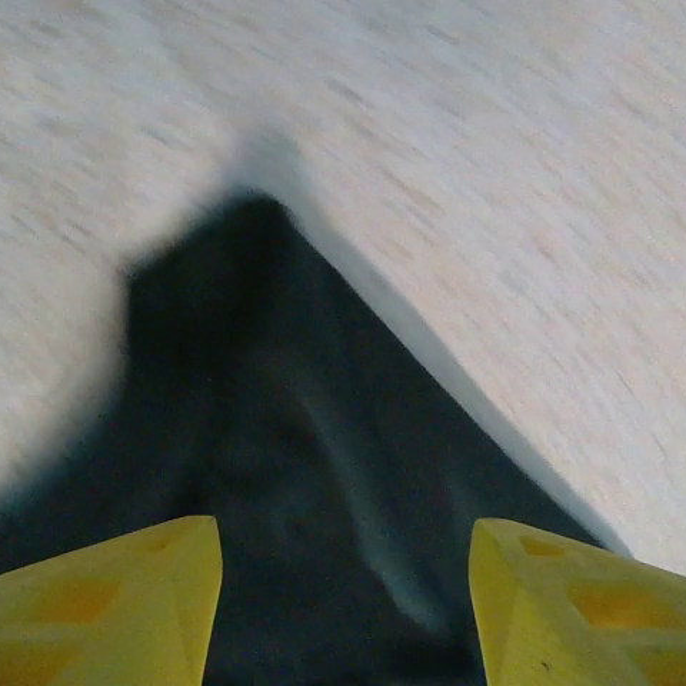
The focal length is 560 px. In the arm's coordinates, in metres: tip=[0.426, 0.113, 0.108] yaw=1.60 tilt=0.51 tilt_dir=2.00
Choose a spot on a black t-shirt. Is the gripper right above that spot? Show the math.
Black t-shirt: at (267, 430)
Going straight down, the gripper lands at: (208, 376)
Gap right in the picture ~ 0.018 m
Gap up in the picture ~ -0.023 m
Picture right, in the arm's axes = (cos(yaw), sin(yaw)) = (cos(1.60), sin(1.60)) = (-0.029, 1.000)
Picture up, in the arm's axes = (-sin(yaw), cos(yaw)) = (-1.000, -0.029)
Move = gap right * picture right + gap up * picture up = 0.018 * (-0.029, 1.000) + (-0.023) * (-1.000, -0.029) = (0.022, 0.019) m
New position = tip + move = (0.426, 0.113) + (0.022, 0.019) = (0.448, 0.132) m
Length of the move = sqrt(0.022**2 + 0.019**2) = 0.029 m
Lined up (within 0.02 m)? 0.029 >= 0.02, so no
